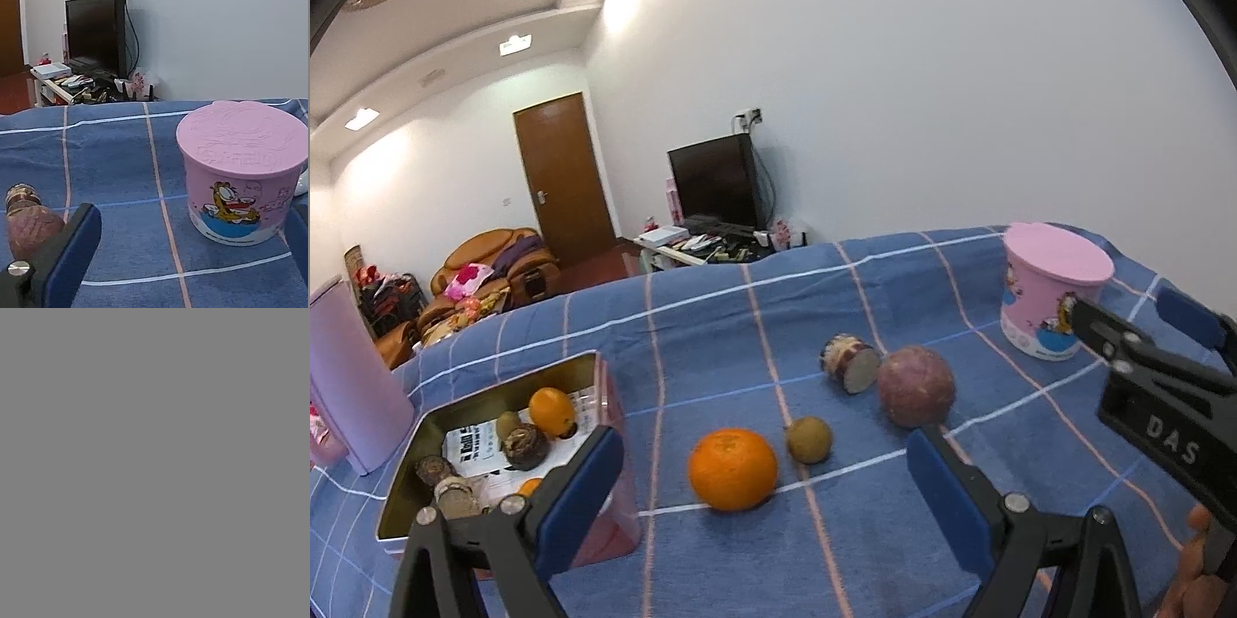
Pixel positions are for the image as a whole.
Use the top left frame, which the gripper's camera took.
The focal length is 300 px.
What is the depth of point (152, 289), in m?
0.180
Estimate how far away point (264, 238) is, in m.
0.225
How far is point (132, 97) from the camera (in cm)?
139.7
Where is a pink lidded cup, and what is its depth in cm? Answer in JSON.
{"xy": [244, 173], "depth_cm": 17.9}
